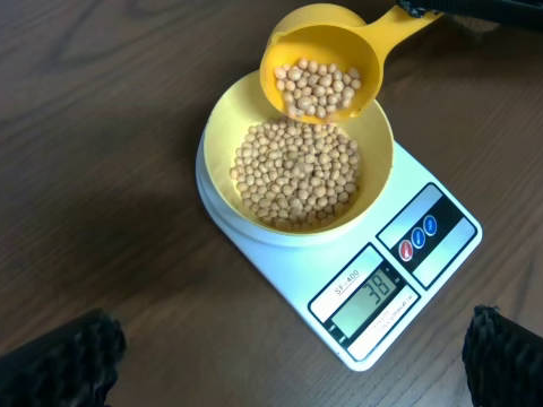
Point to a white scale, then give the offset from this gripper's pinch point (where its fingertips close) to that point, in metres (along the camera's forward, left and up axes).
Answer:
(306,273), offset (0.169, -0.019, -0.016)

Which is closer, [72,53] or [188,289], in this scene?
[188,289]

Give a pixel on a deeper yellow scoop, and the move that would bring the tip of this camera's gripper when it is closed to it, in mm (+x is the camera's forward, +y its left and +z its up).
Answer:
(317, 33), offset (88, -17, 119)

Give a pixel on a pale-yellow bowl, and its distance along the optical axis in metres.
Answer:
[220,158], 0.251 metres

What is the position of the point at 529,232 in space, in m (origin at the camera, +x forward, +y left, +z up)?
(0.294, -0.219, -0.024)

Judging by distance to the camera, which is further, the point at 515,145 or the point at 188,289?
the point at 515,145

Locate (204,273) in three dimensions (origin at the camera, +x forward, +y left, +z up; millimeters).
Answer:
(286, 51, -53)

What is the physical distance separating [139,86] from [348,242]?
23.5cm

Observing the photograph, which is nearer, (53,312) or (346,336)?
(346,336)

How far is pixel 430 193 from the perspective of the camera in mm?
287

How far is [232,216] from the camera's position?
10.28 inches

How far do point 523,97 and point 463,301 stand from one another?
0.21 meters

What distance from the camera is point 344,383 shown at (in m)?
0.26

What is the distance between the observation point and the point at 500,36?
14.31 inches

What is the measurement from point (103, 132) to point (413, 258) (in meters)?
0.28

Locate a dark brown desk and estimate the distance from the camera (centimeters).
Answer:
(67,113), 33.4 centimeters

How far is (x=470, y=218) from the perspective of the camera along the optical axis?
0.28 metres

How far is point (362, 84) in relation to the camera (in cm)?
19.7

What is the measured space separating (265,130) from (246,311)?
0.14 metres

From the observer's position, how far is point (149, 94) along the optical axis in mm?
340

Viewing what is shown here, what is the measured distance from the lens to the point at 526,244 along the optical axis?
0.952ft
